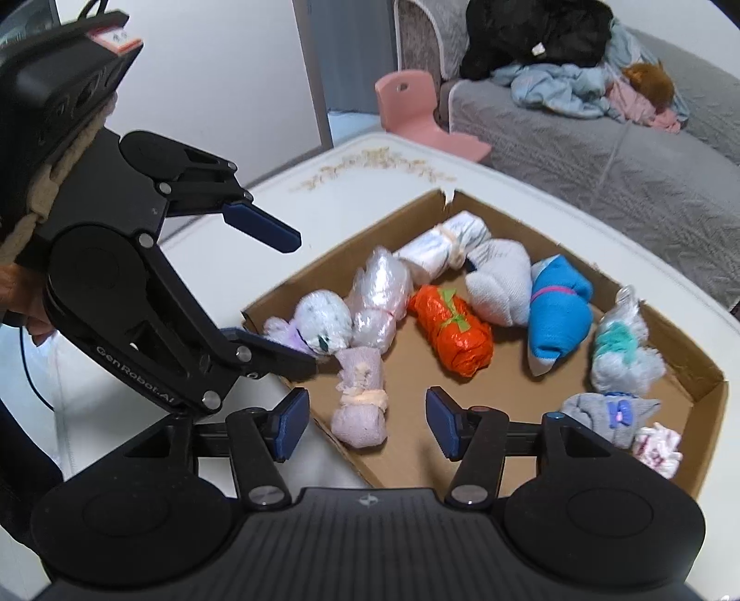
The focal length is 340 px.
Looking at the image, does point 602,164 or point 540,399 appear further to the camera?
point 602,164

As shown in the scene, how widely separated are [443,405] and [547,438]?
0.132 feet

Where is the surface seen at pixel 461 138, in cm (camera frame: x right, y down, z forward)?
(22.1, -48.0, 79.5)

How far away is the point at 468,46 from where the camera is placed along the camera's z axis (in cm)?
67.7

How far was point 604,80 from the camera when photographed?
52.0 cm

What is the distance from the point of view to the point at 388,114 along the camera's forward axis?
0.719m

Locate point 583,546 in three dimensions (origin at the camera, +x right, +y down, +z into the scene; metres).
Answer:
(0.032, 0.035, 0.037)

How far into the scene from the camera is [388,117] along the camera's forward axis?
2.365 feet

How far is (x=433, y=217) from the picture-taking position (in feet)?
0.954

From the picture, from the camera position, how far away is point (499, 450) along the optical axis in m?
0.073

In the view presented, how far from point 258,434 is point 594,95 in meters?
0.908

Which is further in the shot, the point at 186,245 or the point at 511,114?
the point at 511,114

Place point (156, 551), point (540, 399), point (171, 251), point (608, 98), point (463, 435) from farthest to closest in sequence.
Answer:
point (608, 98) > point (171, 251) > point (540, 399) > point (463, 435) > point (156, 551)

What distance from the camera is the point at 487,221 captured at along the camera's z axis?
271 mm

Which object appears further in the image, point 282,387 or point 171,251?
point 171,251

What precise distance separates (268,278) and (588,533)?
0.304 meters

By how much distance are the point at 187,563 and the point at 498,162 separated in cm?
93.7

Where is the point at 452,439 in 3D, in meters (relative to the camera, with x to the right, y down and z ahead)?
(0.022, 0.035, 0.093)

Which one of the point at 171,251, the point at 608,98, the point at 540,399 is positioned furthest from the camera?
the point at 608,98

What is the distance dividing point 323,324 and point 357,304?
3.2 centimetres

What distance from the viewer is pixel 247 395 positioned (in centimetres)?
23.0

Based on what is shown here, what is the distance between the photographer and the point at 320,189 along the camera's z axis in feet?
1.246

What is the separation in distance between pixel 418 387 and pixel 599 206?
2.357ft
